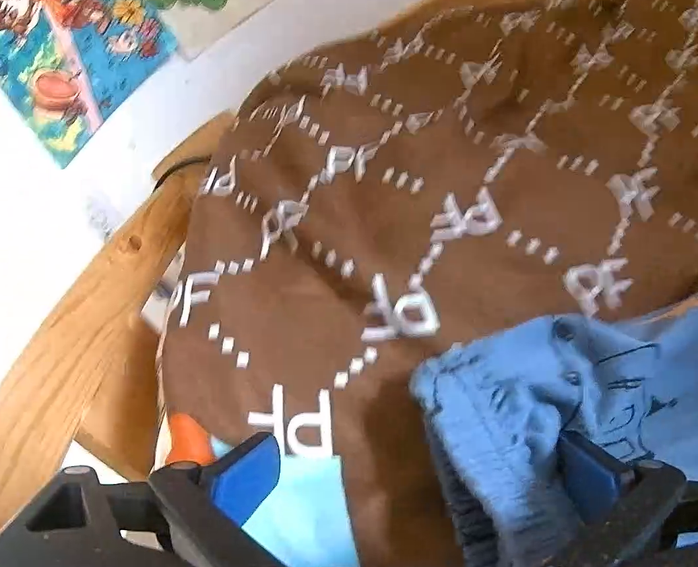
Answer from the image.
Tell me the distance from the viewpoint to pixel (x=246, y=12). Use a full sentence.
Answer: Seen from the camera, pixel (x=246, y=12) lies at a depth of 20 inches.
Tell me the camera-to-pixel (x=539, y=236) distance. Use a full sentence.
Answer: From the lens, pixel (x=539, y=236) is about 10 inches away.
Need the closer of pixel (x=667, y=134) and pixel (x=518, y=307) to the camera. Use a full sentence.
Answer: Of pixel (x=667, y=134) and pixel (x=518, y=307), the shallower in depth is pixel (x=518, y=307).
